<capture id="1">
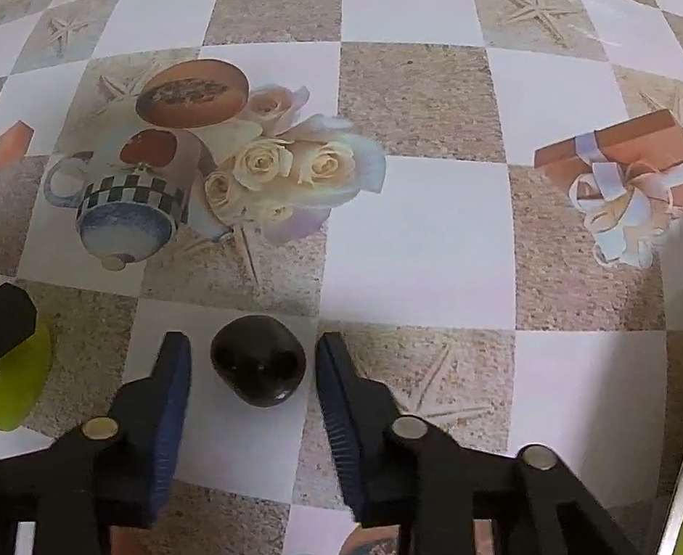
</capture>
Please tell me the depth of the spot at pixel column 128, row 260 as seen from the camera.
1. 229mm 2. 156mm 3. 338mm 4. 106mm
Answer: 2
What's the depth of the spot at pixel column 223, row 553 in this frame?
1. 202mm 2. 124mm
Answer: 2
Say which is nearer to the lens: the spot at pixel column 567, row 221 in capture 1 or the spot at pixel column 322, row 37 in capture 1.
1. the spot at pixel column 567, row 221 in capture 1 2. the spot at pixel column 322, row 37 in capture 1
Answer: 1
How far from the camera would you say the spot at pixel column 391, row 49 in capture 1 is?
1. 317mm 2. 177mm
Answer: 2
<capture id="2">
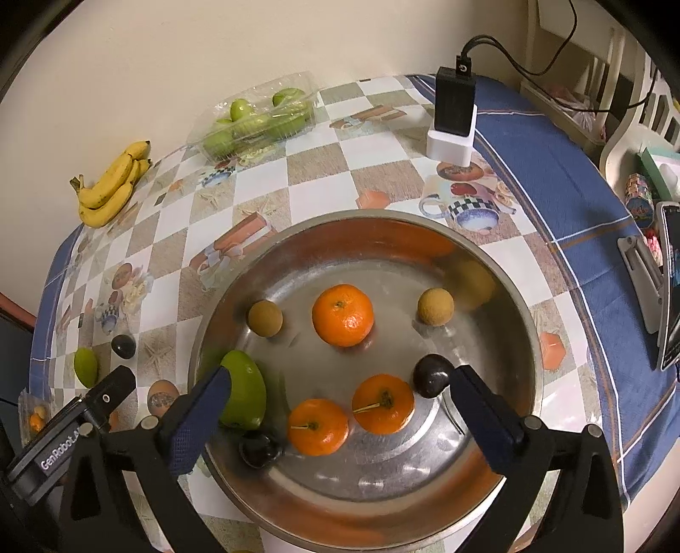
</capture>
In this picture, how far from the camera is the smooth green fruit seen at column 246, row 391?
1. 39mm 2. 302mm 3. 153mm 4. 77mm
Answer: 3
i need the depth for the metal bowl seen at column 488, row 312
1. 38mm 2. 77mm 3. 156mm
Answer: 3
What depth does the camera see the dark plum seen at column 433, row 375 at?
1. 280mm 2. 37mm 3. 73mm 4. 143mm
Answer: 4
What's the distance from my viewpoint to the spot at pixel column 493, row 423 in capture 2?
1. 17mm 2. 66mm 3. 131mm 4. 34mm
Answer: 2
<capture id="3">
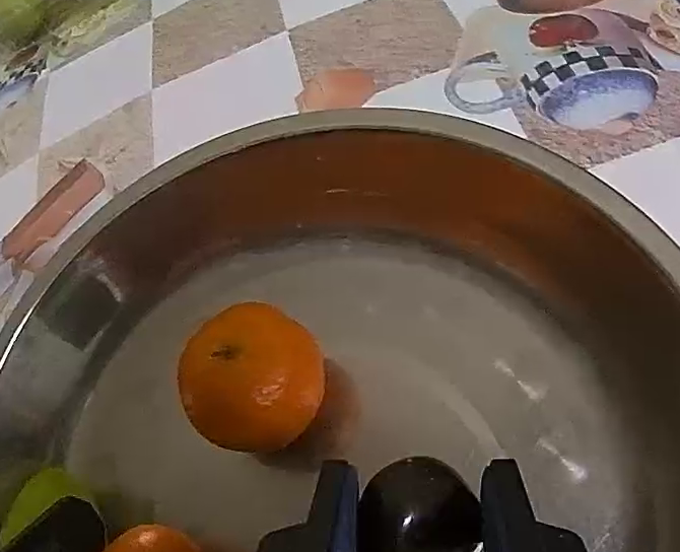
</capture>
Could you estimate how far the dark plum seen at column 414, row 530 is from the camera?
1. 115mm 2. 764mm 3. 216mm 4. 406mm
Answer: 1
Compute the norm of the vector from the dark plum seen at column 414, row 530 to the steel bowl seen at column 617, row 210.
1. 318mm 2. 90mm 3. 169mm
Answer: 2
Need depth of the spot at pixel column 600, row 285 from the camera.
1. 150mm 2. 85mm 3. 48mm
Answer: 1
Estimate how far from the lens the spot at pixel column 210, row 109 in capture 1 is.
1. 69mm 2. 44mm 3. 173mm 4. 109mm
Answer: 3
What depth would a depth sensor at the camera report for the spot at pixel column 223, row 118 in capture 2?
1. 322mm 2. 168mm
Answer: 1
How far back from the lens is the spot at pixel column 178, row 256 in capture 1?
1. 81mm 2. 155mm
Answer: 2
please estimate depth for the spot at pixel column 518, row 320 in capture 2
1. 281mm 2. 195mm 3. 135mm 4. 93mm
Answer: 3
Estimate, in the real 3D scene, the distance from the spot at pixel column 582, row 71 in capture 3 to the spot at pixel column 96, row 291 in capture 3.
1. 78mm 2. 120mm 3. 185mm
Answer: 3
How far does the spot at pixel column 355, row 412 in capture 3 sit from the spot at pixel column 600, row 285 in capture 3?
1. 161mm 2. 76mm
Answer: 2
